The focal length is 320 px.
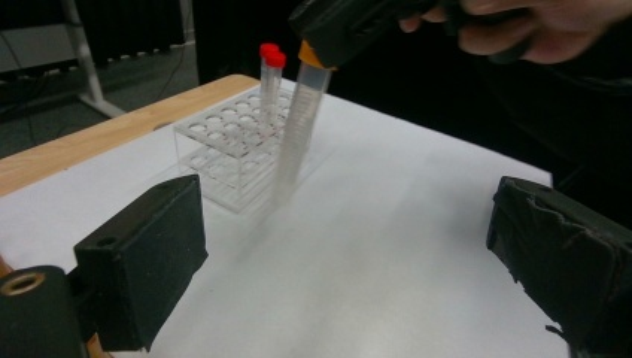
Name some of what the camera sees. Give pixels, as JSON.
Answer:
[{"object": "clear plastic tube", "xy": [298, 126]}, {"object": "clear rack", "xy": [231, 154]}]

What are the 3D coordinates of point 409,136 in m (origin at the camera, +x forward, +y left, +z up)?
(0.514, -0.148, 0.069)

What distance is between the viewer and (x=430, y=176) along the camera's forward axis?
0.43 metres

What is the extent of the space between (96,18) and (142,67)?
0.34 meters

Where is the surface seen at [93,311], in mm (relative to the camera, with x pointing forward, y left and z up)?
(63, 44, -26)

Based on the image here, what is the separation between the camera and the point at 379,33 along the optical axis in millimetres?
156

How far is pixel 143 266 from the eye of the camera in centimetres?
6.8

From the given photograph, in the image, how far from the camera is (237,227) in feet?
1.04

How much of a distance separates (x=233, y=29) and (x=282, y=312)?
1.40 meters

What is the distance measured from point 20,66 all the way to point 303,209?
1646 mm

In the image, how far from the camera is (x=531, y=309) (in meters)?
0.29

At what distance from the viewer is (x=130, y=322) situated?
65mm

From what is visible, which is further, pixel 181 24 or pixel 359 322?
pixel 181 24

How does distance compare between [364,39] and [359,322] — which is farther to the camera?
[359,322]

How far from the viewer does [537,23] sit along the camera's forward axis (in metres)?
0.19

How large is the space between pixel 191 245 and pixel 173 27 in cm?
270.8

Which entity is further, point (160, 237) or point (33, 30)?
point (33, 30)

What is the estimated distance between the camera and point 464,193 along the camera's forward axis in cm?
41.3
